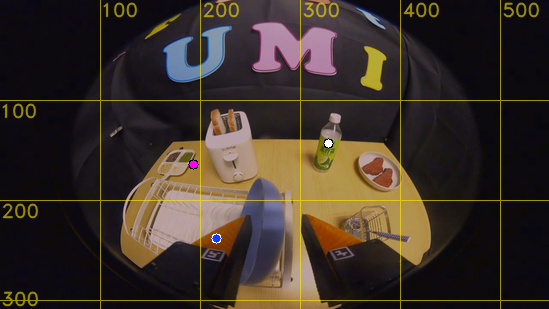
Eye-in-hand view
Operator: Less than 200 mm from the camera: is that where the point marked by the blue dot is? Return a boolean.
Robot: True
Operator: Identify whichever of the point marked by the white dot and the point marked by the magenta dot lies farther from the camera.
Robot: point marked by the magenta dot
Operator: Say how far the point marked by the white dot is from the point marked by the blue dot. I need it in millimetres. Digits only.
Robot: 357
